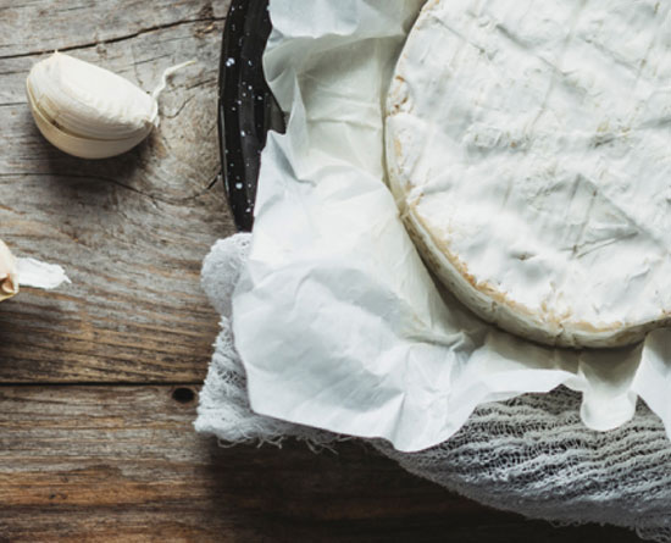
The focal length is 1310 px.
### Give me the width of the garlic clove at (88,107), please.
approx. 2.4 centimetres

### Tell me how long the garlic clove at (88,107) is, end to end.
approx. 3.5 centimetres

